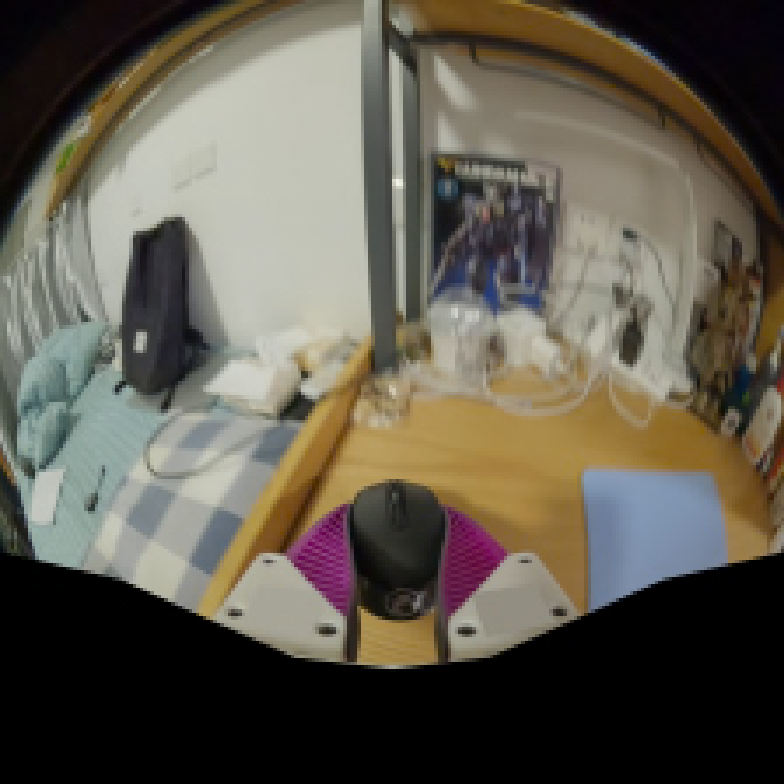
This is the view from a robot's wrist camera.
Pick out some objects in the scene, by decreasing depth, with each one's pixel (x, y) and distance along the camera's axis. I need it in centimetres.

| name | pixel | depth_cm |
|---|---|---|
| black backpack | [162, 348] | 60.9 |
| white tissue pack | [253, 386] | 48.1 |
| white cable | [435, 386] | 39.7 |
| clear plastic container | [460, 323] | 37.0 |
| white cable | [519, 407] | 36.7 |
| black power adapter | [631, 341] | 34.6 |
| blue plaid blanket | [166, 530] | 25.4 |

